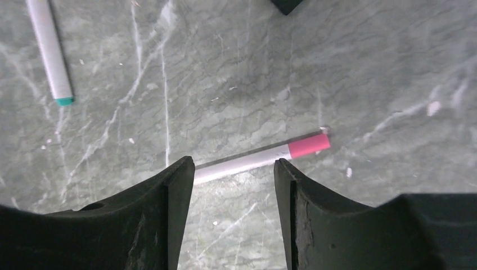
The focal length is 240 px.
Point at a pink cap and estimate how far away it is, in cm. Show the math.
Position in the image: (315, 143)
Endpoints: (289, 151), (328, 139)
Size in pixels = √((328 − 289)² + (151 − 139)²) = 41 px
Real size ≈ 3.1 cm
Depth = focal length × real size ÷ size in pixels = 240 × 3.1 ÷ 41 = 18.1 cm
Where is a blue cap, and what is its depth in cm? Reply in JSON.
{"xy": [65, 101], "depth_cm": 20.5}
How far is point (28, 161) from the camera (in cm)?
23.9
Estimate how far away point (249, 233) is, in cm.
23.0
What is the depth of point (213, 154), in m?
0.21
